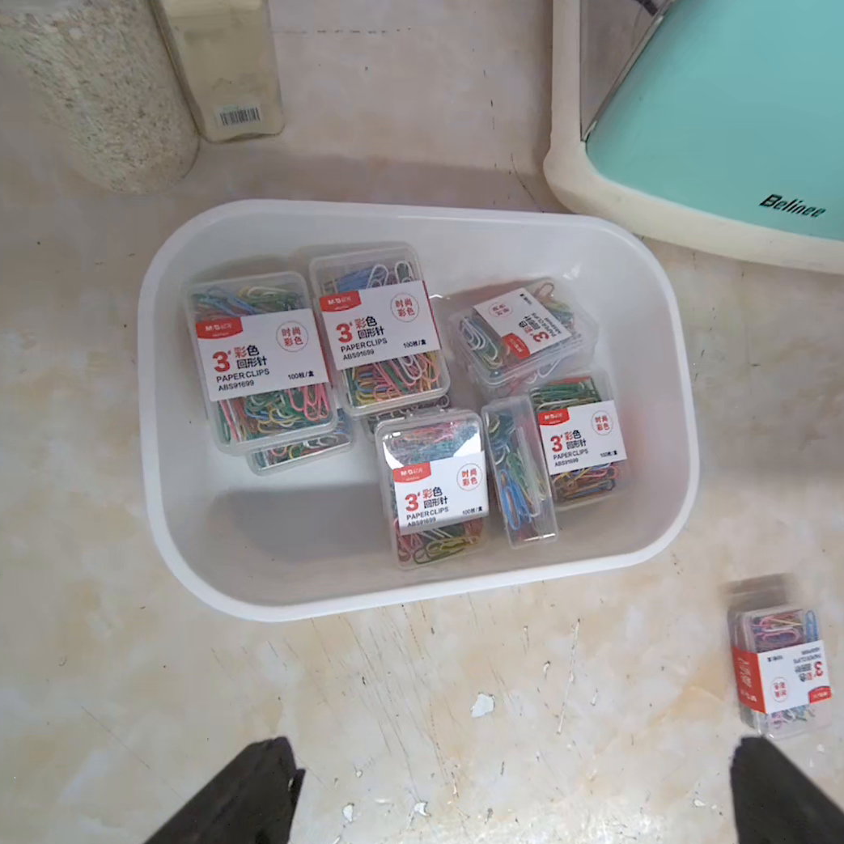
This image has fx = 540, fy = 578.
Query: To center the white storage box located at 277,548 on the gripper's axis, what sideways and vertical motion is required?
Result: Go 11.0 centimeters left and 6.6 centimeters down.
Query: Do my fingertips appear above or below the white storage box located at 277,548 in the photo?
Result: The fingertips appear below the white storage box located at 277,548 in the photo.
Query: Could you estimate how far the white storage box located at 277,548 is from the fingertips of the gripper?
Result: 20.6 centimeters away.
